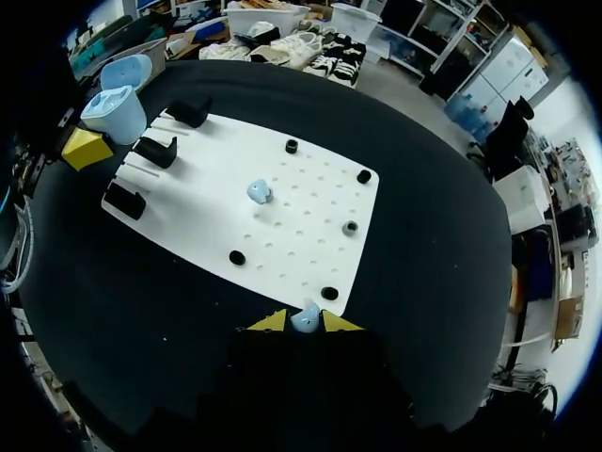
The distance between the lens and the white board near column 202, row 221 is 16 cm.
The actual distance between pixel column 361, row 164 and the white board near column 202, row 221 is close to 18 cm.
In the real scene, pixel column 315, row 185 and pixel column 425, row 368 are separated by 25 cm, point to point.
